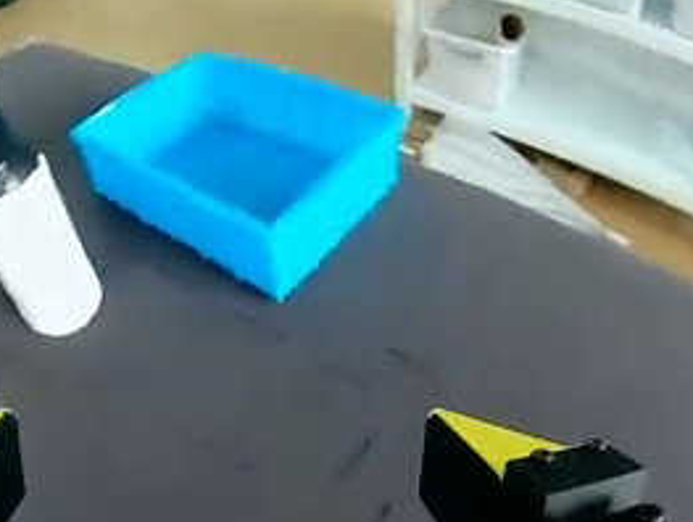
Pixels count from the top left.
The range from the camera to pixel (27,320) is 35.1 cm.
Of the two, pixel (333,59) and pixel (357,378), the farther is pixel (333,59).
Checking pixel (480,138) against pixel (378,214), the farther from the camera turns out to be pixel (480,138).
Pixel (586,88) sits 170.4 cm from the camera.
